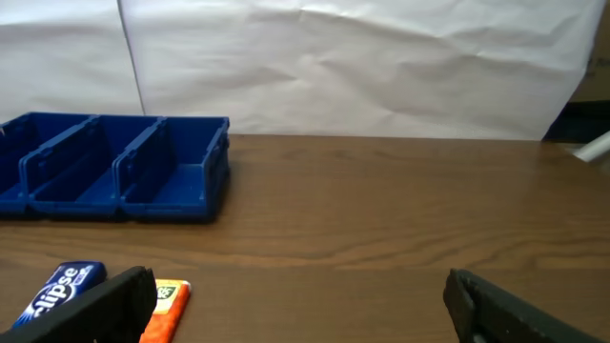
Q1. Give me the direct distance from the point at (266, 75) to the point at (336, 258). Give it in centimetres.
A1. 34.5 centimetres

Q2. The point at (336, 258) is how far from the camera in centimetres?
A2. 33.9 centimetres

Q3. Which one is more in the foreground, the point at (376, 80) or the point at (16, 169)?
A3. The point at (16, 169)

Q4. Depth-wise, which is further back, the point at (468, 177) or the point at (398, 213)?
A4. The point at (468, 177)

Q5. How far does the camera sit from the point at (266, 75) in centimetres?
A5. 53.9 centimetres

